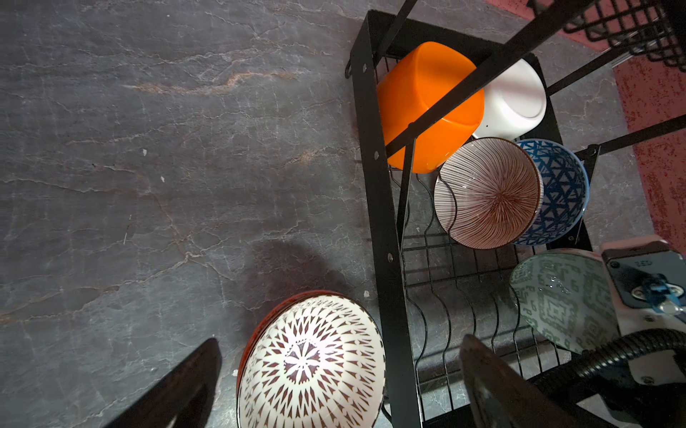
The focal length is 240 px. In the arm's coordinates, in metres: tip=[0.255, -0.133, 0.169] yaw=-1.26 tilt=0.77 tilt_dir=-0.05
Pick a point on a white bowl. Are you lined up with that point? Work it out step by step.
White bowl: at (515, 103)
Spot straight below the gripper: (296, 311)
Error right in the image ≈ 0.258 m
Error up in the image ≈ 0.220 m
Image right, in the arm's axes = (cos(yaw), sin(yaw)) = (cos(-1.26), sin(-1.26)) = (0.306, -0.952)
Image up, in the arm's axes = (-sin(yaw), cos(yaw)) = (0.952, 0.306)
Move = error right * image right + error up * image up = 0.258 * (0.306, -0.952) + 0.220 * (0.952, 0.306) = (0.288, -0.178) m
Target = tip + move = (0.255, -0.133) + (0.288, -0.178) = (0.543, -0.311) m
Length of the move = sqrt(0.288^2 + (-0.178)^2) = 0.339 m
Lined up (within 0.02 m)? 0.339 >= 0.02, so no
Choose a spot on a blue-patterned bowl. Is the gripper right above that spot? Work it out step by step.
Blue-patterned bowl: at (558, 164)
Spot straight below the gripper: (296, 311)
Error right in the image ≈ 0.291 m
Error up in the image ≈ 0.143 m
Image right, in the arm's axes = (cos(yaw), sin(yaw)) = (cos(-1.26), sin(-1.26)) = (0.306, -0.952)
Image up, in the arm's axes = (-sin(yaw), cos(yaw)) = (0.952, 0.306)
Move = error right * image right + error up * image up = 0.291 * (0.306, -0.952) + 0.143 * (0.952, 0.306) = (0.225, -0.233) m
Target = tip + move = (0.255, -0.133) + (0.225, -0.233) = (0.480, -0.366) m
Length of the move = sqrt(0.225^2 + (-0.233)^2) = 0.324 m
Lined up (within 0.02 m)? 0.324 >= 0.02, so no
